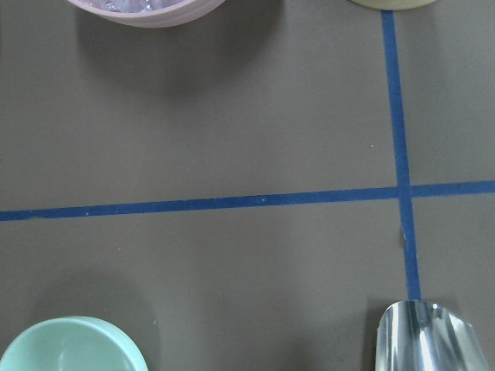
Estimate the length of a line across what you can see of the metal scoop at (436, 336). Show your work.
Real size ≈ 7.6 cm
Opposite edges: (377, 336), (474, 336)
Apparent size = 474 − 377 = 97 px
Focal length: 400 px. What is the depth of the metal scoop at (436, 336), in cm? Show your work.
Distance from the camera = focal length × real size ÷ apparent size = 400 × 7.6 ÷ 97 = 31.3 cm
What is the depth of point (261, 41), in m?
0.366
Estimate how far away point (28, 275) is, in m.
0.393
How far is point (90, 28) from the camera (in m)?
0.397
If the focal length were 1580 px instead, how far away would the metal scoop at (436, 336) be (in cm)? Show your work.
Distance from the camera = focal length × real size ÷ apparent size = 1580 × 7.6 ÷ 97 = 123.8 cm
